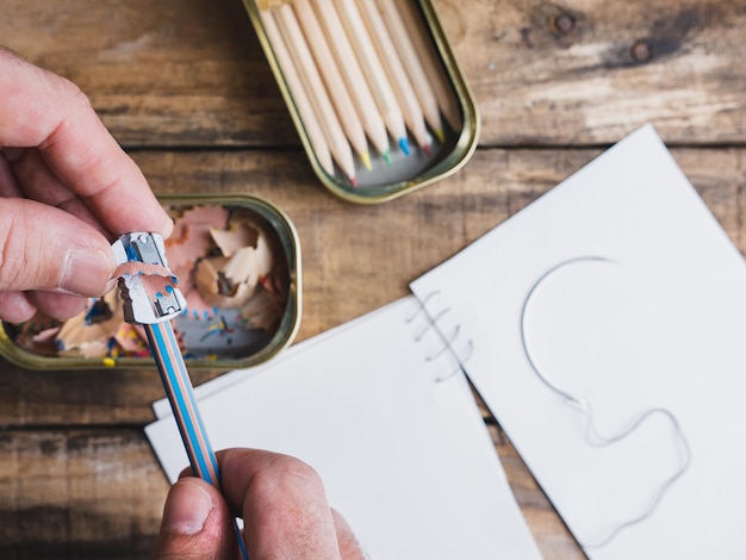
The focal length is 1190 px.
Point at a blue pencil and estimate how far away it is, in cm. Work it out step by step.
Position in the image: (165, 347)
Endpoints: (131, 235), (243, 557)
Span in the image = √((243 − 131)² + (557 − 235)²) = 341 px
Physical span ≈ 9.7 cm
Depth = focal length × physical span / span in the image = 1190 × 9.7 / 341 = 33.9 cm
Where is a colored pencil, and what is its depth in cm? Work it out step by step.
Position in the image: (298, 93)
Endpoints: (263, 11), (331, 174)
Span in the image = √((331 − 263)² + (174 − 11)²) = 177 px
Physical span ≈ 6.0 cm
Depth = focal length × physical span / span in the image = 1190 × 6.0 / 177 = 40.3 cm
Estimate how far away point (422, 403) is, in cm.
41.8
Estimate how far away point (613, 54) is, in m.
0.421
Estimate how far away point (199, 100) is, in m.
0.420
